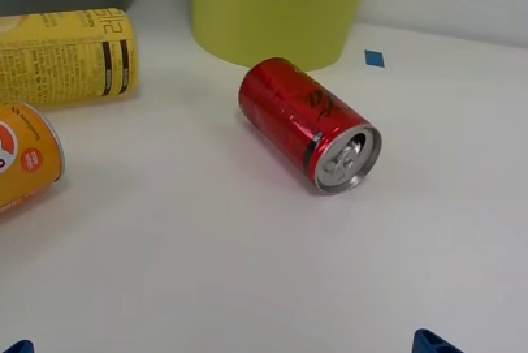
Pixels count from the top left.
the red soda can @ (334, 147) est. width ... 49 mm
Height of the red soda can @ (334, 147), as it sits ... 53 mm
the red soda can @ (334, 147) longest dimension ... 111 mm
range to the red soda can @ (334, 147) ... 312 mm
